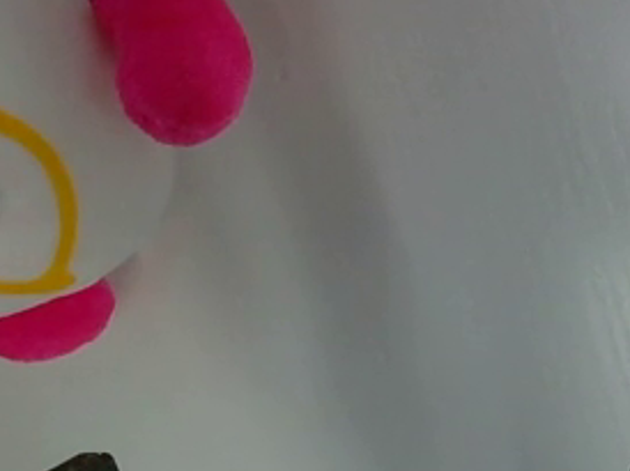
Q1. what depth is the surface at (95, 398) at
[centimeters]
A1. 29.0 centimeters.

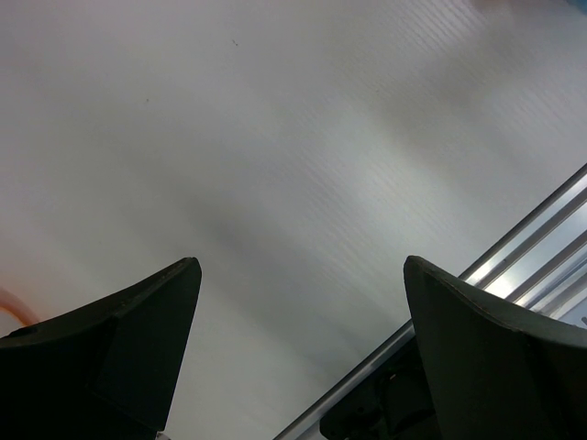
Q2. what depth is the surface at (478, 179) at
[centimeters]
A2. 29.5 centimeters.

